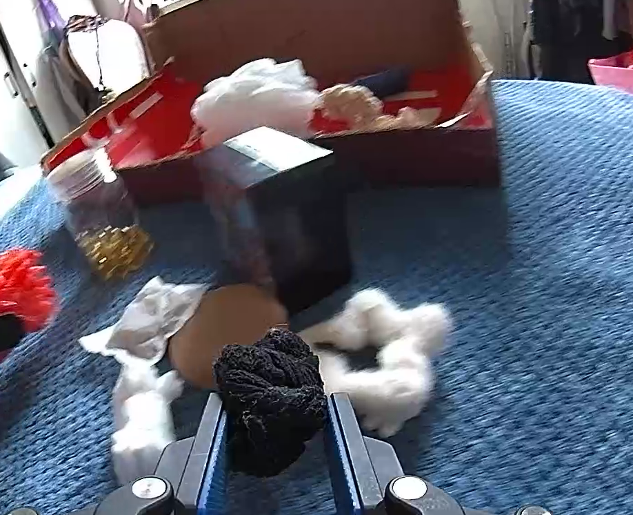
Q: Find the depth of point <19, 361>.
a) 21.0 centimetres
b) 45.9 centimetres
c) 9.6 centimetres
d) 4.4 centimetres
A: a) 21.0 centimetres
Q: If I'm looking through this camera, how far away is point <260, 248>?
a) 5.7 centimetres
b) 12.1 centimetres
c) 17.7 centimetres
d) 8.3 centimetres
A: c) 17.7 centimetres
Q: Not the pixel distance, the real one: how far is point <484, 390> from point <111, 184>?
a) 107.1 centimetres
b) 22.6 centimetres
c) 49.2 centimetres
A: b) 22.6 centimetres
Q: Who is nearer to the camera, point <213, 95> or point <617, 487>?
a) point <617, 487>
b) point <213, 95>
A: a) point <617, 487>
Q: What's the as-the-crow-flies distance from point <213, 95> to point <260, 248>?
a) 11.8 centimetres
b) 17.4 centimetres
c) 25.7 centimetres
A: b) 17.4 centimetres
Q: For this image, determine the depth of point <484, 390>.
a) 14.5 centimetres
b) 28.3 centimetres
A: a) 14.5 centimetres
